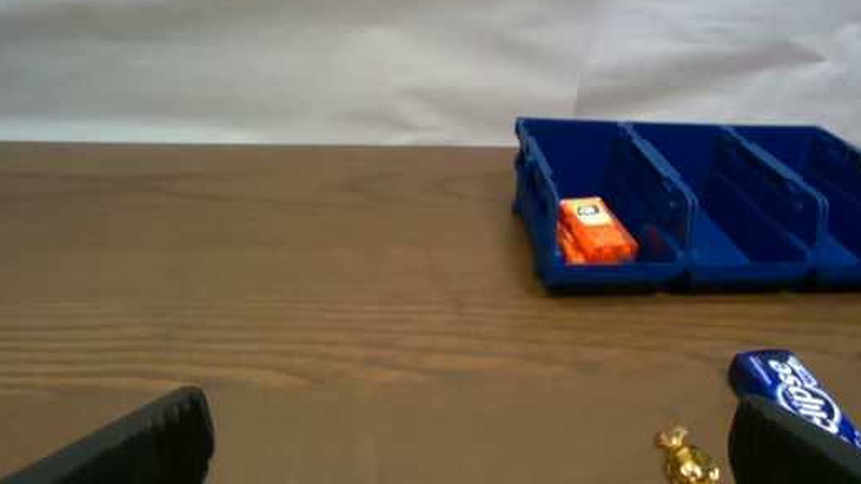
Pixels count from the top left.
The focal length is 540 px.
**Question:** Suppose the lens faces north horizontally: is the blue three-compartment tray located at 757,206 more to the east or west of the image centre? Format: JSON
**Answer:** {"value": "east"}

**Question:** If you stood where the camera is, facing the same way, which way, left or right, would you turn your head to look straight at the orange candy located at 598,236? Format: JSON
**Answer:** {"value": "right"}

